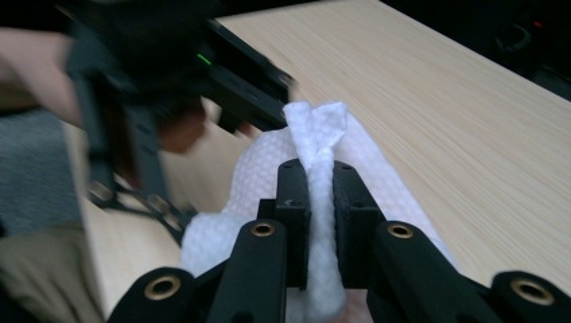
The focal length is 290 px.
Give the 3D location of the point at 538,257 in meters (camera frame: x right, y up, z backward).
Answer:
(0.214, -0.082, -0.246)

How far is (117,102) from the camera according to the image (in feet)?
0.449

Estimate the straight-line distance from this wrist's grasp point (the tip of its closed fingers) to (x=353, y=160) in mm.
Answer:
31

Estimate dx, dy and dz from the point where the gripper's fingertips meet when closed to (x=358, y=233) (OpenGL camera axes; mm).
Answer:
(9, -11, 41)

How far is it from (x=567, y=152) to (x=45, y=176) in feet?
4.405

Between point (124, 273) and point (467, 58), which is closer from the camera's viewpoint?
point (124, 273)

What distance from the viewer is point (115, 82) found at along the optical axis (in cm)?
12.5

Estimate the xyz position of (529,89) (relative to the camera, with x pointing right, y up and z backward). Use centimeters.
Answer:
(36.2, 10.6, -42.9)

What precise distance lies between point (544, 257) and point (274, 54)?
15.25 inches

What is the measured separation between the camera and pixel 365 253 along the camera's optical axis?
73 millimetres

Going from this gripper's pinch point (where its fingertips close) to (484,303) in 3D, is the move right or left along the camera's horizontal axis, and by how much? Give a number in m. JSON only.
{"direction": "right", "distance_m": 0.022}

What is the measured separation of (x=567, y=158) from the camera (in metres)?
0.334

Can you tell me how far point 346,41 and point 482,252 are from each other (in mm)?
372

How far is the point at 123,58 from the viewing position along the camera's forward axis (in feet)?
0.413

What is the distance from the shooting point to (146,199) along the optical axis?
11.8 centimetres

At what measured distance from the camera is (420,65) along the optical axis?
45.2 cm

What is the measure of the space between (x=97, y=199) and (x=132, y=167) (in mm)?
38

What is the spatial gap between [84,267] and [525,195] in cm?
45.6

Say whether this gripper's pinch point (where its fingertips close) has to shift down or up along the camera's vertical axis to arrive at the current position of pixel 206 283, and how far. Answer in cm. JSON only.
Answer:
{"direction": "down", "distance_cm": 1.9}

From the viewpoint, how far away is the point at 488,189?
292mm

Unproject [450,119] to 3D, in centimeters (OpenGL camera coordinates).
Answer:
(20.7, 5.3, -36.6)

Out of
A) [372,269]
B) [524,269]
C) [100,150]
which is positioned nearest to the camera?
[372,269]

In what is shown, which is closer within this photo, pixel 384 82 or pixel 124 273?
pixel 124 273

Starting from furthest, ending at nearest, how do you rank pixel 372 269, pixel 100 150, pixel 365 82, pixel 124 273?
pixel 365 82, pixel 124 273, pixel 100 150, pixel 372 269

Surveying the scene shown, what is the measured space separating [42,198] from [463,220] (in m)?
1.184

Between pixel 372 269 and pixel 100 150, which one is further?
pixel 100 150

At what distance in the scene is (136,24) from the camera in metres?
0.117
